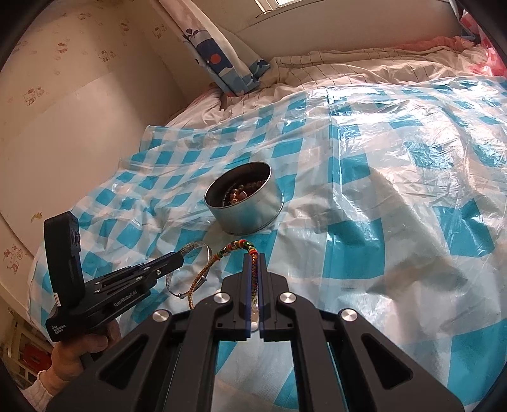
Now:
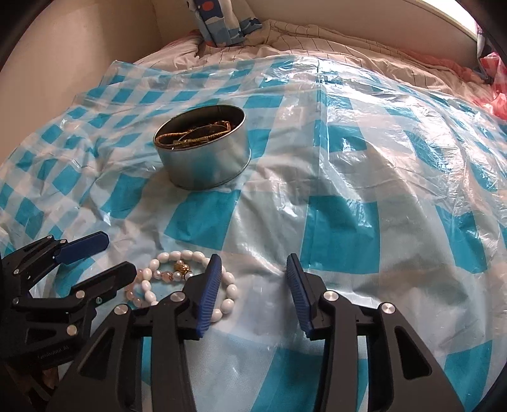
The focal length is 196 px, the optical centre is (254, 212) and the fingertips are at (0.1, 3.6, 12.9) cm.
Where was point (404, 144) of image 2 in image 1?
[404, 157]
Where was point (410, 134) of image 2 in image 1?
[411, 143]
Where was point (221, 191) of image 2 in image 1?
[264, 232]
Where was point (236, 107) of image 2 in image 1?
[264, 163]
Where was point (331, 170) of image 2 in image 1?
[343, 201]
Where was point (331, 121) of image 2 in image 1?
[343, 154]
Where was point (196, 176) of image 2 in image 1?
[243, 224]
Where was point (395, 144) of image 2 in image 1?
[395, 160]
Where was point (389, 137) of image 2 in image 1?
[390, 155]
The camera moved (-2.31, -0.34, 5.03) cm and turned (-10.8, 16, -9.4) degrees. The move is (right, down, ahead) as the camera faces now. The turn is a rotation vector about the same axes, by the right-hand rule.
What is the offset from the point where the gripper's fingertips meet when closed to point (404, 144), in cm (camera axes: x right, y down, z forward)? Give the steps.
In image 1: (404, 157)
Lens distortion: significant, but it mostly cancels in the depth
Corrected for the turn = (404, 157) rotated by (10.8, -16, 9.4) degrees = (345, 146)
Disparity in x = 345 − 404 = -59 px
Pixels from centre = 345 − 254 = 91 px
Depth = (focal length × move right − pixels from centre × move ahead) ÷ disparity = (196 × (-2.31) − 91 × 5.03) ÷ (-59) = (-452.76 − 457.73) ÷ (-59) = -910.49 ÷ (-59) = 15.4 cm
Right of the camera ≈ 16.1 cm
Down from the camera ≈ -7.3 cm
Offset = (right, down, depth) − fingertips = (16.1, -7.3, 15.4) − (0.1, 3.6, 12.9) = (16.0, -10.9, 2.5) cm
Is that point where the fingertips would close? no
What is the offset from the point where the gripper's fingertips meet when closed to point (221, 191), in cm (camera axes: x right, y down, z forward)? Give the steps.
In image 1: (264, 232)
Lens distortion: small
Corrected for the turn = (264, 232) rotated by (10.8, -16, 9.4) degrees = (208, 192)
Disparity in x = 208 − 221 = -13 px
Pixels from centre = 208 − 254 = -46 px
Depth = (focal length × move right − pixels from centre × move ahead) ÷ disparity = (196 × (-2.31) − (-46) × 5.03) ÷ (-13) = (-452.76 − (-231.38)) ÷ (-13) = -221.38 ÷ (-13) = 17.0 cm
Right of the camera = (x − centre x) × depth ÷ focal length = (221 − 254) × 17.0 ÷ 196 = -2.9 cm
Down from the camera = (y − centre y) × depth ÷ focal length = (191 − 212) × 17.0 ÷ 196 = -1.8 cm
Offset = (right, down, depth) − fingertips = (-2.9, -1.8, 17.0) − (0.1, 3.6, 12.9) = (-3.0, -5.4, 4.1) cm
Is that point where the fingertips would close? no
